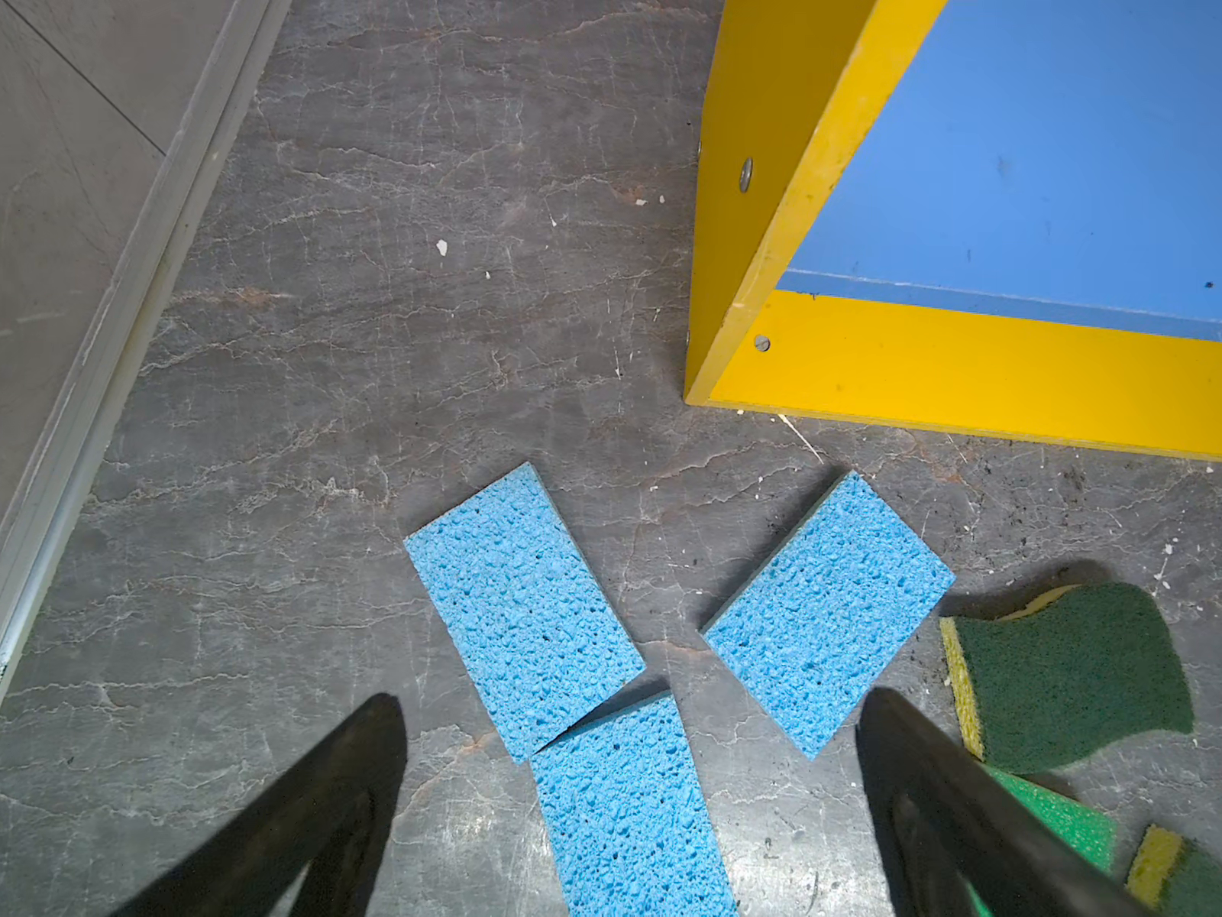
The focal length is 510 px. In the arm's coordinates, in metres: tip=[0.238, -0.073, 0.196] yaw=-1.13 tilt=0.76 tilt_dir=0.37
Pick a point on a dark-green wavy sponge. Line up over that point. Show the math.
Dark-green wavy sponge: pixel (1068, 674)
Going straight down, the gripper lands at: (612, 648)
Gap right in the image: about 0.231 m
Gap up in the image: about -0.014 m
Image right, in the arm's axes = (cos(yaw), sin(yaw)) = (cos(-1.13), sin(-1.13)) = (0.427, -0.904)
Image up, in the arm's axes = (-sin(yaw), cos(yaw)) = (0.904, 0.427)
Move = gap right * image right + gap up * image up = 0.231 * (0.427, -0.904) + (-0.014) * (0.904, 0.427) = (0.086, -0.215) m
Target = tip + move = (0.238, -0.073) + (0.086, -0.215) = (0.324, -0.288) m
Length of the move = sqrt(0.086^2 + (-0.215)^2) = 0.232 m
Lined up before the move (within 0.02 m)? 0.232 >= 0.02, so no
